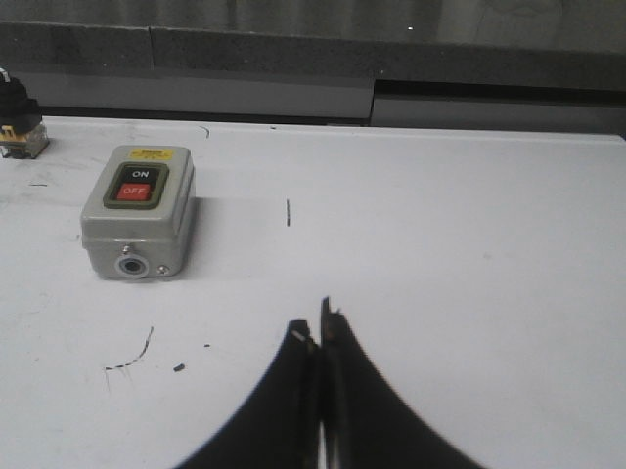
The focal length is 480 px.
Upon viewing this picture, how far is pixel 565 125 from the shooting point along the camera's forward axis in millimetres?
561

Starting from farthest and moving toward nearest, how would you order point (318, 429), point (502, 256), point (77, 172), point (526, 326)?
point (77, 172), point (502, 256), point (526, 326), point (318, 429)

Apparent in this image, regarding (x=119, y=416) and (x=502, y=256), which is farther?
(x=502, y=256)

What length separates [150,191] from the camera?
312 mm

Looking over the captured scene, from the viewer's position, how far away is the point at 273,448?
0.210ft

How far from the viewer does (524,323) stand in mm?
313

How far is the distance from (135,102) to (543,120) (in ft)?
1.488

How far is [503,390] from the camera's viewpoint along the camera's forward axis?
27.1 cm

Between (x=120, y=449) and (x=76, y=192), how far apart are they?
0.772 feet

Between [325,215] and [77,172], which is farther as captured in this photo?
[77,172]

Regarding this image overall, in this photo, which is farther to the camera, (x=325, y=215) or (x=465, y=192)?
(x=465, y=192)

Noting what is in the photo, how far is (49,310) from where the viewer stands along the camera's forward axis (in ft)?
0.970

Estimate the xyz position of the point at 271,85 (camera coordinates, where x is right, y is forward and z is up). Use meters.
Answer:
(-0.041, 0.508, 0.145)

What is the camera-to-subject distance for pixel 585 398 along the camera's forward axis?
10.65 inches

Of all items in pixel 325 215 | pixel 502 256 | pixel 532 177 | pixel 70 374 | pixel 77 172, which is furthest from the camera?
pixel 532 177

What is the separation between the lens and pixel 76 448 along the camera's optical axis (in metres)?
0.229

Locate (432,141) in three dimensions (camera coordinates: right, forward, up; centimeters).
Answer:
(13.2, 52.0, 8.8)

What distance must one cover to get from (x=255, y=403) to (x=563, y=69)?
0.534m

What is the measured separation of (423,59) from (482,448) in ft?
1.209

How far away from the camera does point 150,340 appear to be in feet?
0.928

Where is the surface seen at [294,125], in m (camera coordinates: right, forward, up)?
(-0.017, 0.528, 0.107)

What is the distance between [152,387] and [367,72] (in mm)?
363

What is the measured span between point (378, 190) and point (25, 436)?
0.311 metres
